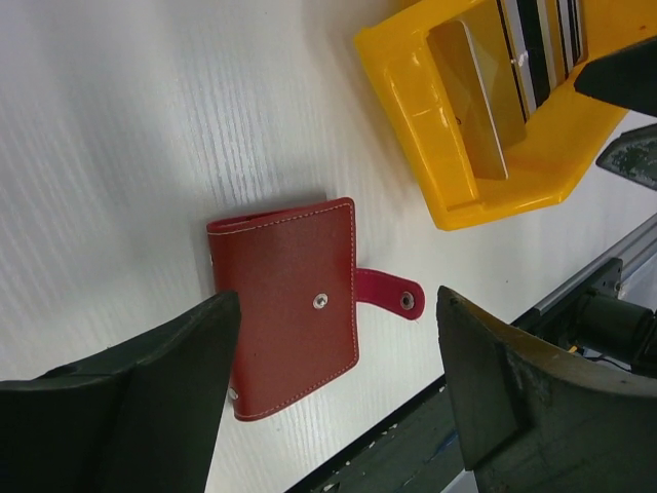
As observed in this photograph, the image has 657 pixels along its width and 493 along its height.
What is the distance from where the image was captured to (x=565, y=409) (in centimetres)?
6.3

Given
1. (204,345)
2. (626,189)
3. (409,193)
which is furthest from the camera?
(626,189)

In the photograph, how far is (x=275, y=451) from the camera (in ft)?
0.788

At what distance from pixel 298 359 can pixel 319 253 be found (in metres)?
0.058

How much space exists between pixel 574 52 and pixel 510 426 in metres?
0.266

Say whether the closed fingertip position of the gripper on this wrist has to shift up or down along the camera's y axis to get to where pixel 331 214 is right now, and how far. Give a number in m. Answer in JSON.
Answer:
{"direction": "up", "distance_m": 0.035}

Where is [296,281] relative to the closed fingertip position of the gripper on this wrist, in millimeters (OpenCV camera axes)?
(-19, -2, 48)

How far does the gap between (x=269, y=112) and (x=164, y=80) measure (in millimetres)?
46

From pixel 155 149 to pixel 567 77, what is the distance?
0.836 ft

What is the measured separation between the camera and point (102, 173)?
0.149 m

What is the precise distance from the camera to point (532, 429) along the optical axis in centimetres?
7.4

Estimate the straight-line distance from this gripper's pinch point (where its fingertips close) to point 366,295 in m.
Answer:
0.091

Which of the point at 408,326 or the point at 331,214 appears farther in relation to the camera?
the point at 408,326

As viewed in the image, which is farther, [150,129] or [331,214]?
[331,214]

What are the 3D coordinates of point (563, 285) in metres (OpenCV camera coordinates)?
(0.248, 0.041, 0.430)

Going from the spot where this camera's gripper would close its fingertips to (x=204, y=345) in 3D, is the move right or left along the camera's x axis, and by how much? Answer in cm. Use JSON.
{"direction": "left", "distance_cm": 3.7}

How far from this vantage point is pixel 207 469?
0.114m

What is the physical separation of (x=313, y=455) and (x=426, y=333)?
117 millimetres

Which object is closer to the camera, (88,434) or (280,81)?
(88,434)

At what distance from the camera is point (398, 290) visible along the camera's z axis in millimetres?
219

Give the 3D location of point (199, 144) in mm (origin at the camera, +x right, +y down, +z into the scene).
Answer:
(-56, -43, 168)

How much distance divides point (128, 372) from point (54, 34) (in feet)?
0.401

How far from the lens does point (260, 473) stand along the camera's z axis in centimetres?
23.8

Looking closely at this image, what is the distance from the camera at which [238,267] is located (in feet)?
0.583

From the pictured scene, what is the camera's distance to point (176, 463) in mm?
92

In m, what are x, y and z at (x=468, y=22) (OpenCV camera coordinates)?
(0.065, -0.109, 0.192)

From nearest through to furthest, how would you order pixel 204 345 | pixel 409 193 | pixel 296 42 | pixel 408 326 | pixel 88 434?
pixel 88 434 → pixel 204 345 → pixel 296 42 → pixel 409 193 → pixel 408 326
